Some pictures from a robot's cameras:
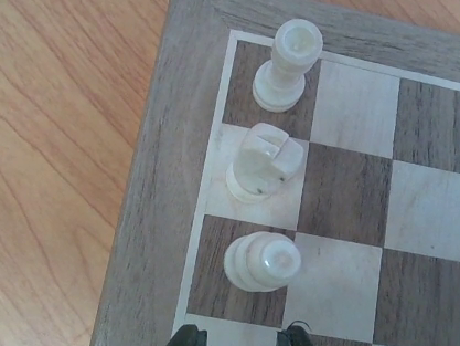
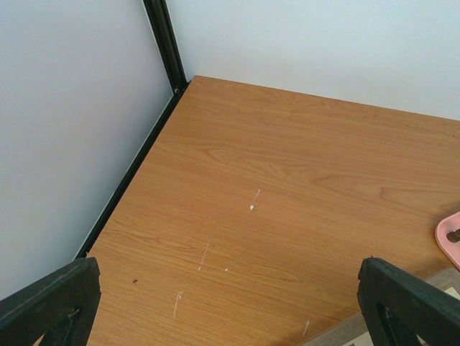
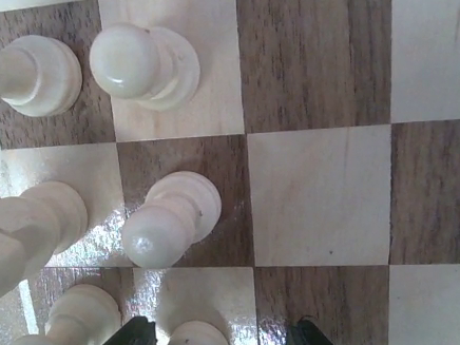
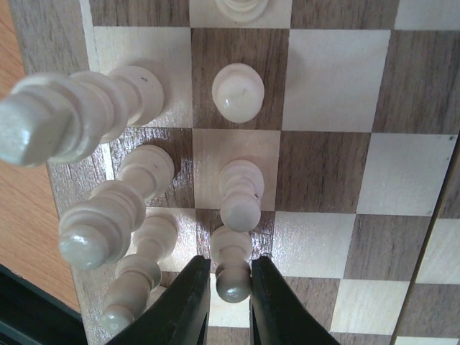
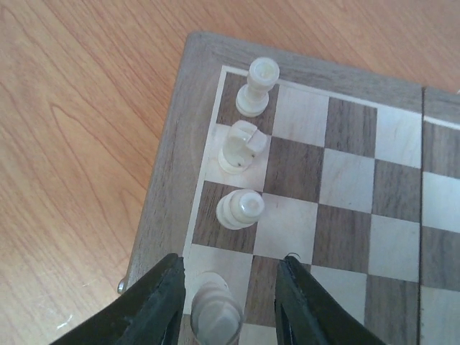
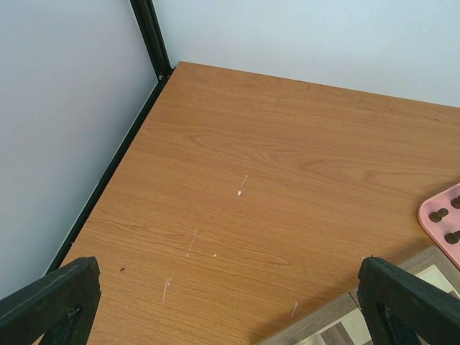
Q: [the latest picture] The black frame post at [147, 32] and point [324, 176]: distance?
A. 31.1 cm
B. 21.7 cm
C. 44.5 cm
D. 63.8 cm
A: C
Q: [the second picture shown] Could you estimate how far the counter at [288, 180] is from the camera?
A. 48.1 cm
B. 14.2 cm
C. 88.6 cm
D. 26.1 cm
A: A
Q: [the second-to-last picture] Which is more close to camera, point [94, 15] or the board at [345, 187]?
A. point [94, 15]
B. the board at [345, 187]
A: B
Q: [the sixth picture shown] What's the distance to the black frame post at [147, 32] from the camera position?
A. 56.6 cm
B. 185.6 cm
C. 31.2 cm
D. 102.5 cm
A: A
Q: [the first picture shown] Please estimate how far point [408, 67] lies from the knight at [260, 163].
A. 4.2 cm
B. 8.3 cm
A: B
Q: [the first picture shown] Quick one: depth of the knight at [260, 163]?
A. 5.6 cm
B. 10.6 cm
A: B
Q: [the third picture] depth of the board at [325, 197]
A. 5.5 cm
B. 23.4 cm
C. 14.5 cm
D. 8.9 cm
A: D
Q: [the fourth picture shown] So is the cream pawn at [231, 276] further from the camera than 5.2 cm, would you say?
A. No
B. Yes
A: B
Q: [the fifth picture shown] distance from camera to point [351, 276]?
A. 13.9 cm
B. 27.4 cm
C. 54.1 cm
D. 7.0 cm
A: A
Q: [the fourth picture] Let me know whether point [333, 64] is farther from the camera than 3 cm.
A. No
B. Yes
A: B
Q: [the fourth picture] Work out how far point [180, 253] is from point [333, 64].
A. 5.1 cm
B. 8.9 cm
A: B
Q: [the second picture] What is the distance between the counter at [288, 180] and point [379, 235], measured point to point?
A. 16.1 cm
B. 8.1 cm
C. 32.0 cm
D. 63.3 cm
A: A
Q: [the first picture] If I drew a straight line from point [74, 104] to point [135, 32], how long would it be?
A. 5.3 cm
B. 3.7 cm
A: B
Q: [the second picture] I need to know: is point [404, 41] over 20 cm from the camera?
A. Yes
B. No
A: A
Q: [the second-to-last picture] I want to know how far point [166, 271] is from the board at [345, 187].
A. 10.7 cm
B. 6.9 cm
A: A
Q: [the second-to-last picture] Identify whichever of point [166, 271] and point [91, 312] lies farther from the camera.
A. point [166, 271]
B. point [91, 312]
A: B
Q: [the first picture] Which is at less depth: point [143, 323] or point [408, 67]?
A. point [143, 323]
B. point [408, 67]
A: A
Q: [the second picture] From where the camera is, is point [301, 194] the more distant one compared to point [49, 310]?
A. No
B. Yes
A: B
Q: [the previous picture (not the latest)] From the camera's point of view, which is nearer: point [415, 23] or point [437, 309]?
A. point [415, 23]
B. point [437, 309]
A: B
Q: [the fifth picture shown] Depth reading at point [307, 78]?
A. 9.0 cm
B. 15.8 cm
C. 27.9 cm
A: B
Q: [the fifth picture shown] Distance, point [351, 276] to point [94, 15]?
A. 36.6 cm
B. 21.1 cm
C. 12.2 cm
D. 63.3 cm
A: B
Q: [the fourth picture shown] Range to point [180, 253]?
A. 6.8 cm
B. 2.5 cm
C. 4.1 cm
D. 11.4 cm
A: D
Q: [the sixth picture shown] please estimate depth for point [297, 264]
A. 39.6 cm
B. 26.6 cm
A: A
